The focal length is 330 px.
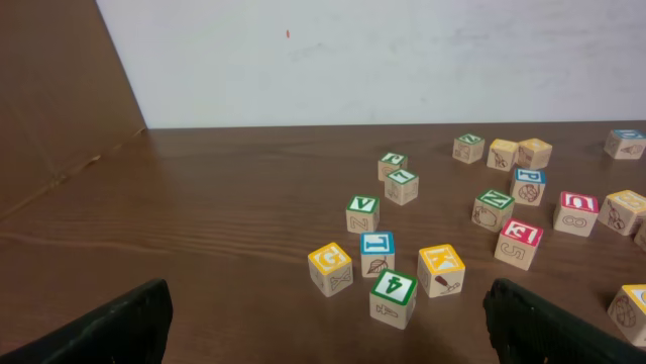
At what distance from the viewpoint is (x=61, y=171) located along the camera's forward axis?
21.09 inches

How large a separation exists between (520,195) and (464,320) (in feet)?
0.599

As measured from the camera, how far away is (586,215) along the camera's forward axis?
31.2 cm

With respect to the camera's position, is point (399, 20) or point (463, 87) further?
point (463, 87)

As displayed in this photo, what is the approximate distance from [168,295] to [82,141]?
616 millimetres

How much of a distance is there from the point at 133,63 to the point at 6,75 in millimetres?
207

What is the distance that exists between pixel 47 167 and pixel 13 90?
11.9 centimetres

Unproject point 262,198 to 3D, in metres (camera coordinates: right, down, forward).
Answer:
(-0.083, 0.022, 0.437)

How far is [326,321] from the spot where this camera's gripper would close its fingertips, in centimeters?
19.5

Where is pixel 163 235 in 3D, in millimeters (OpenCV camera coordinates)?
(-194, 63, 390)

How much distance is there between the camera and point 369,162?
493 millimetres

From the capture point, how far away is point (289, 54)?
0.572 meters

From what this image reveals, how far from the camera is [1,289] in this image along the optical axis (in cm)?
33.8

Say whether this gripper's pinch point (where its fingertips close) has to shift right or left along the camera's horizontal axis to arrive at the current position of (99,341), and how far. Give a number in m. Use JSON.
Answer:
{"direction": "left", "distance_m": 0.045}

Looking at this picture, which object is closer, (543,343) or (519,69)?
(543,343)

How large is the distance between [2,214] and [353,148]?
0.519 m

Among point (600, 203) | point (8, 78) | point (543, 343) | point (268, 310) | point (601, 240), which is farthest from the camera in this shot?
point (8, 78)

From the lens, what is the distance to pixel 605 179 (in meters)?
0.400

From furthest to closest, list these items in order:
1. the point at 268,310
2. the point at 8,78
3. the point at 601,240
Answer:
the point at 8,78 → the point at 601,240 → the point at 268,310

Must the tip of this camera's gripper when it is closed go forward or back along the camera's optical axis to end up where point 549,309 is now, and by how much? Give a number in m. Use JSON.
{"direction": "back", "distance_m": 0.023}

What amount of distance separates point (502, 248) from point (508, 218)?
2.08 inches

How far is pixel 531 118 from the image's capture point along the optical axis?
556 mm

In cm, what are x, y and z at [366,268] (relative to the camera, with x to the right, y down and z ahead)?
(3.8, 7.9, 30.1)

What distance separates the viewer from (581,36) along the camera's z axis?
481 millimetres

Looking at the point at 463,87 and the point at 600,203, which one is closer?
the point at 600,203

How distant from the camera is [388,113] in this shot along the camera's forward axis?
0.596 m

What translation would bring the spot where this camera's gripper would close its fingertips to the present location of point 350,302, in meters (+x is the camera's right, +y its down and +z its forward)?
(0.023, 0.071, 0.191)
